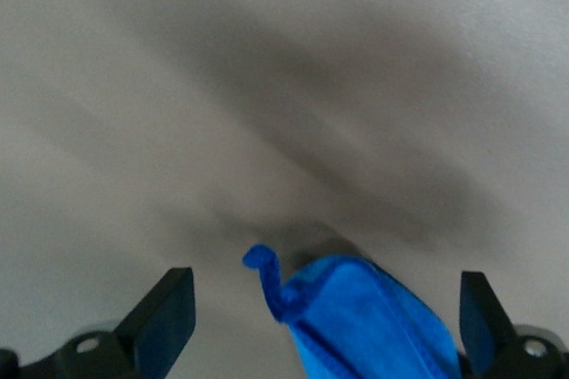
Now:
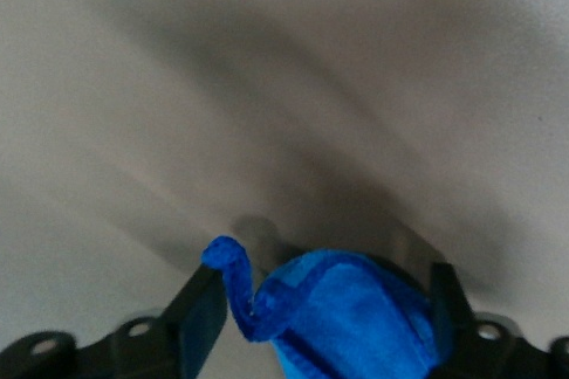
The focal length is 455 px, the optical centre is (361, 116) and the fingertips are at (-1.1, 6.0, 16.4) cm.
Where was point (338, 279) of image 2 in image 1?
[343, 279]
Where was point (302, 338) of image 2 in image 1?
[315, 328]
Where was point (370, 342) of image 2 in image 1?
[369, 330]
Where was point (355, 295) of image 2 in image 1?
[357, 291]
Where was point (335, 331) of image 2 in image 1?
[341, 322]
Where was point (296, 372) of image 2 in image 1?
[310, 356]
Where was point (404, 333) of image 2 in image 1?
[399, 326]
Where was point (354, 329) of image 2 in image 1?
[356, 319]
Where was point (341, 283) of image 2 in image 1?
[346, 282]
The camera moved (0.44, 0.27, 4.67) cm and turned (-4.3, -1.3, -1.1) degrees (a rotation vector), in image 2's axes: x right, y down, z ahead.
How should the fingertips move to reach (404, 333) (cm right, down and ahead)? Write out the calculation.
Match in image 1: (399, 326)
Lens distortion: small
Corrected for the turn = (399, 326) rotated by (4.3, 1.3, 1.1) degrees = (404, 287)
Parallax in y = 287 - 333 = -46 px
Pixels from centre = 287 - 116 = 171 px
Depth = (focal length * move down - pixels from centre * move ahead) / parallax = (455 * 0.27 - 171 * 4.67) / (-46) = (122.85 - 798.57) / (-46) = -675.72 / (-46) = 14.7 cm
Right of the camera = (x - centre x) * depth / focal length = (404 - 361) * 14.7 / 455 = 1.4 cm
Down from the camera = (y - centre y) * depth / focal length = (333 - 116) * 14.7 / 455 = 7.0 cm
Offset = (right, down, depth) - fingertips = (1.4, 7.0, 14.7) - (-1.1, 6.0, 16.4) = (2.5, 1.0, -1.7) cm
If I closed now, would that point be between the fingertips? maybe
